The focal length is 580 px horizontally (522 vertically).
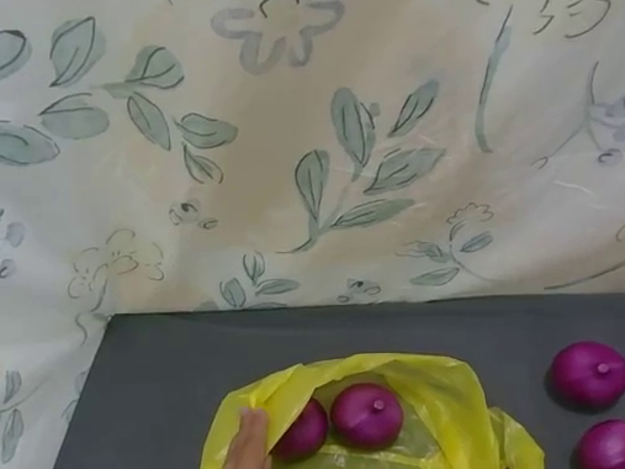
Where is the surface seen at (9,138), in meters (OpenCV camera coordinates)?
(-0.224, -0.077, 0.459)

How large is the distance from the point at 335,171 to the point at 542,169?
7.61 inches

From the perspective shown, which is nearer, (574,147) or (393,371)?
(574,147)

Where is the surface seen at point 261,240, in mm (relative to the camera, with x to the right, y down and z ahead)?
(-55, 8, 642)

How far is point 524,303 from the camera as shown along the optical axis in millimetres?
694

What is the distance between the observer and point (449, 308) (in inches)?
28.09

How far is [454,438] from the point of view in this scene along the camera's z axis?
54.7 cm

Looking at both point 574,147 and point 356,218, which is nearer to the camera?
point 574,147

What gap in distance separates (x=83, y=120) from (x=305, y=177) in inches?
7.78

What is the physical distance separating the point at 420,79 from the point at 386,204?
13.7 cm

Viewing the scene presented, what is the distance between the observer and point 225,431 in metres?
0.540

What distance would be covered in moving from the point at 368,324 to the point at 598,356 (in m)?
0.302

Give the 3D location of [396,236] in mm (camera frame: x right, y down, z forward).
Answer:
(88, 2, 612)

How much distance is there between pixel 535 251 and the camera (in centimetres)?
62.6

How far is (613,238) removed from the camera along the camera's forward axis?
599 millimetres

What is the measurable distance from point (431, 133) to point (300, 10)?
0.156 meters

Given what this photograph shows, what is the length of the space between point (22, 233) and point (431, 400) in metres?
0.434

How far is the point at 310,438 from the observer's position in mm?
557

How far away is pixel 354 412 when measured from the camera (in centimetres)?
54.4

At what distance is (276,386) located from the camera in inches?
21.63
